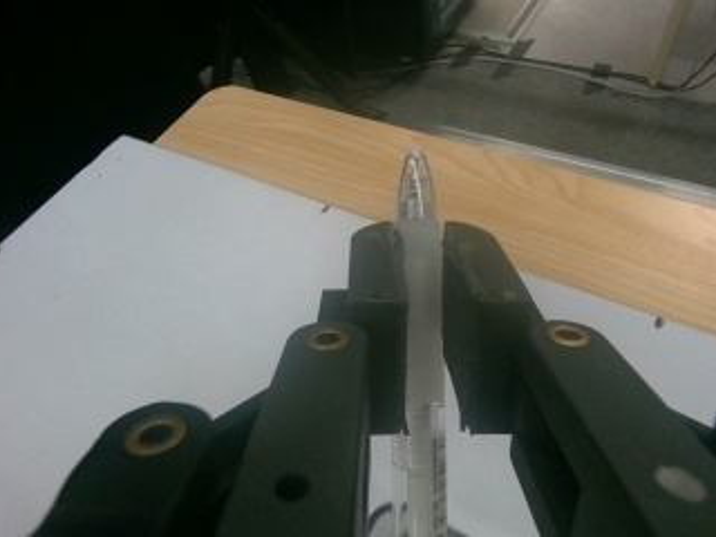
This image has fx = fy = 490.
Between the spot at x=144, y=300 and the spot at x=629, y=126, the more distant from the lens is the spot at x=629, y=126.
Along the camera's viewing axis, the spot at x=632, y=99 is 1.260 m out.
The spot at x=23, y=314 has a depth from the camera of 0.311 m.
Looking through the camera, the spot at x=186, y=117 is about 0.430 m away.
The spot at x=7, y=401 lies at roughly 0.277 m from the camera.
Looking through the camera, the spot at x=663, y=162 is about 1.127 m away.
In the real scene, the spot at x=629, y=126 and the spot at x=632, y=99 are separated by 0.110 m, point to point.
